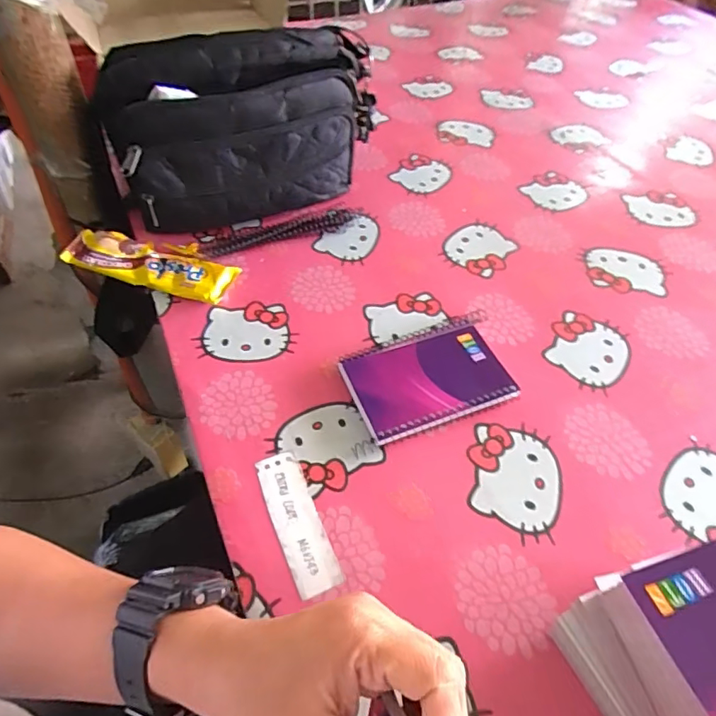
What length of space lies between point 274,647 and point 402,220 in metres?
0.483

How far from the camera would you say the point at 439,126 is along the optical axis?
74.9 cm

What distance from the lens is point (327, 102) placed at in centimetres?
52.4

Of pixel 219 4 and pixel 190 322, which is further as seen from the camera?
pixel 219 4

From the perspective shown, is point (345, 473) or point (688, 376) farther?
point (688, 376)

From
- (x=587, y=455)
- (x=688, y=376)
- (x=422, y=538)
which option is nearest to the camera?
(x=422, y=538)

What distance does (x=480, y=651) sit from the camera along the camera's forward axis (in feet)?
1.062

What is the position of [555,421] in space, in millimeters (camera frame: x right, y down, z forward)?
(163, 52, 430)

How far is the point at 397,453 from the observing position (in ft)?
1.338

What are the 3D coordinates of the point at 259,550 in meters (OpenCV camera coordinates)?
(-0.068, 0.133, 0.359)

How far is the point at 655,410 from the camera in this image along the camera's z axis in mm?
440

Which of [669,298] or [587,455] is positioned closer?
[587,455]

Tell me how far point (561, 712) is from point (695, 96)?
908 millimetres

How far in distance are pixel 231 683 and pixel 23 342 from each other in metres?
1.645

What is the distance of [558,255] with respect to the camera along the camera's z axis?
1.880 ft

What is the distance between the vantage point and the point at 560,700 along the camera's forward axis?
30.9 centimetres

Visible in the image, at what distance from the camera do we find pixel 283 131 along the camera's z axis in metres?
0.511

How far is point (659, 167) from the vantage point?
69.0 cm

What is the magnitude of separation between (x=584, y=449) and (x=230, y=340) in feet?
1.036

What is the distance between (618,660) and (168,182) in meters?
0.518

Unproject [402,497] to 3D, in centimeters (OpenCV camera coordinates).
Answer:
(3.3, 10.4, 38.7)

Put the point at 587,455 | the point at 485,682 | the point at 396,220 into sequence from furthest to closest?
the point at 396,220 → the point at 587,455 → the point at 485,682

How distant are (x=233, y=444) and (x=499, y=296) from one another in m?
0.296
